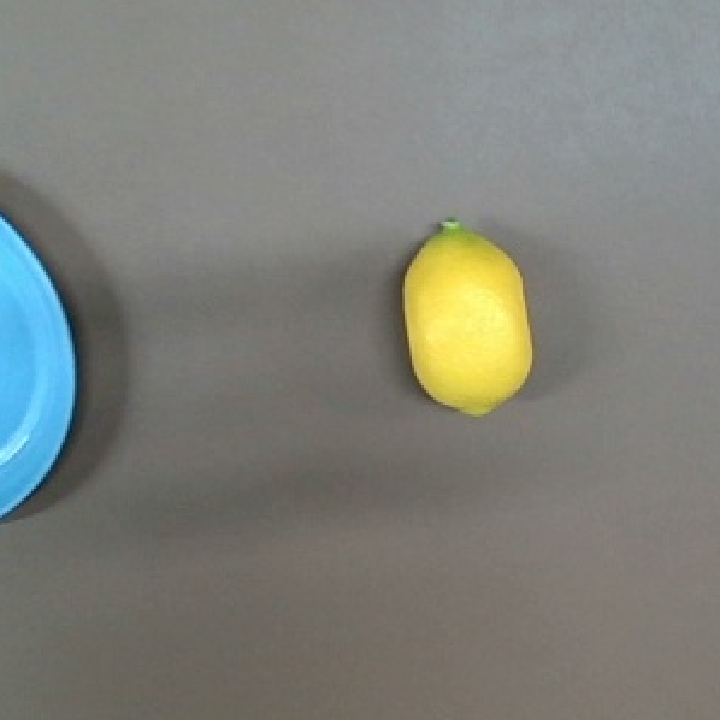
Give your best guess for how wide the lemon is. [cm] Leave out the unit.
5.4
How long is the lemon in reality? [cm] Leave out the unit.
9.5
Looking at this photo, what's the depth of the lemon? [cm] Leave out the unit.
42.0
